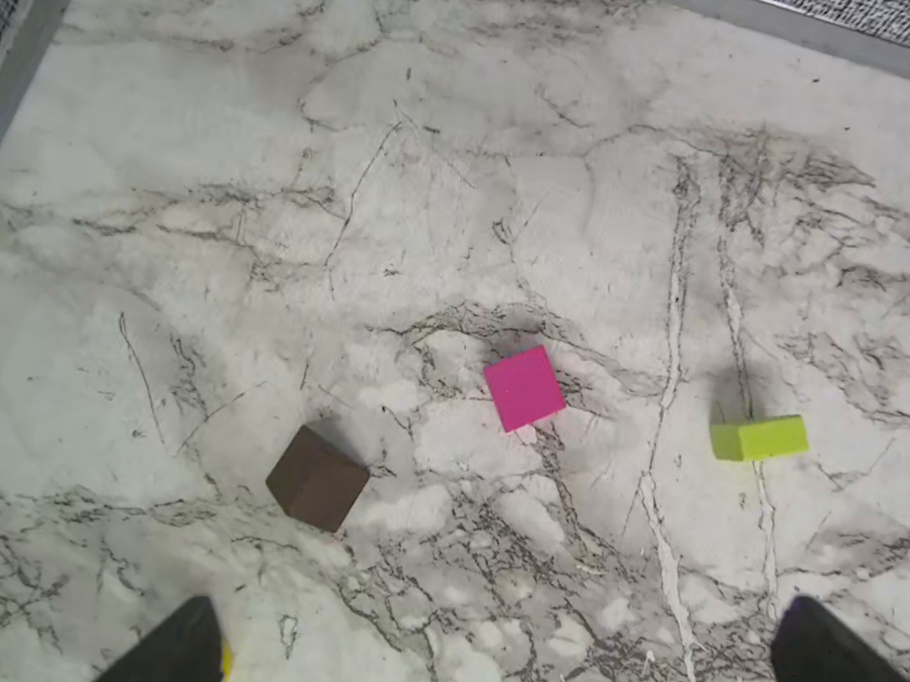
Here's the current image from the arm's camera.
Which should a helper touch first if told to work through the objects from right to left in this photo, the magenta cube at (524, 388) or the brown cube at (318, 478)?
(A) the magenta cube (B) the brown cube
A
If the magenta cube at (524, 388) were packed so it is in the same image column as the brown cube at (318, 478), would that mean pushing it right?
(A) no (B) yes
A
